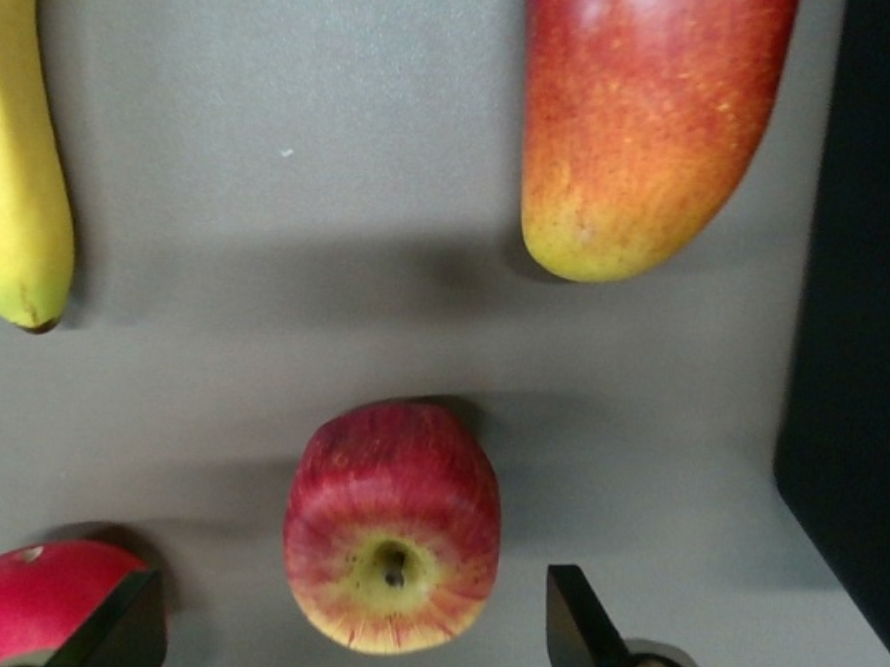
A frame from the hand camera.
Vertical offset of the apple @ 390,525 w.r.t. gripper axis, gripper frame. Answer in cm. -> 1 up
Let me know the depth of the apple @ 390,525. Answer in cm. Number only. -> 17
